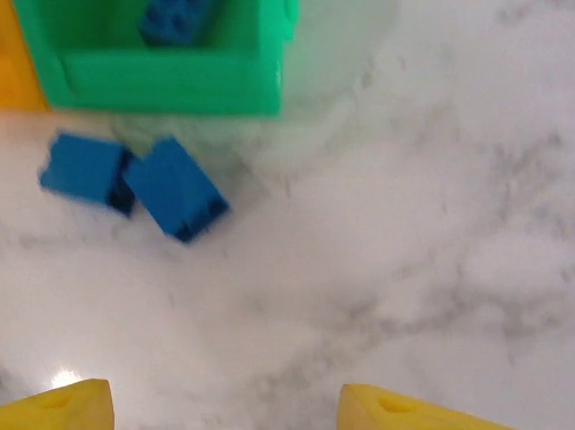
Which way must the green plastic bin seen at column 79, row 2 move to reach the small blue studded plastic brick seen at column 186, row 2, left or right?
right
If the robot picked up the blue lego seen at column 168, row 182, which horizontal direction would it need to carry it to reach the green plastic bin seen at column 79, row 2?
left
The small blue studded plastic brick seen at column 186, row 2 stays where it is. Does the blue lego seen at column 168, row 182 need to move up or down in the image to get there?
up
